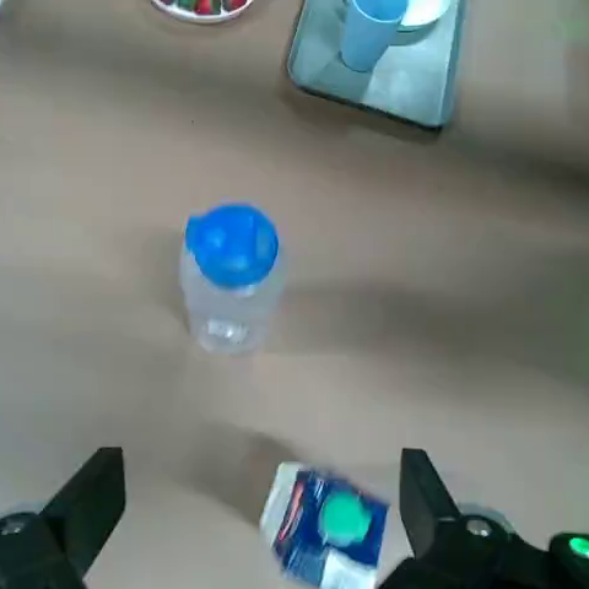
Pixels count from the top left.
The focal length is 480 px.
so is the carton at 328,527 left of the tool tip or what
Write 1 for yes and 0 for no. 0
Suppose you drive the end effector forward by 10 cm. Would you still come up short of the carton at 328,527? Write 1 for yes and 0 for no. 1
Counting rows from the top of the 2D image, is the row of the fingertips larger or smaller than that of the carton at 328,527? smaller
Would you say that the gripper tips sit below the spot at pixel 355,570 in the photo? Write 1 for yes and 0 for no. 0
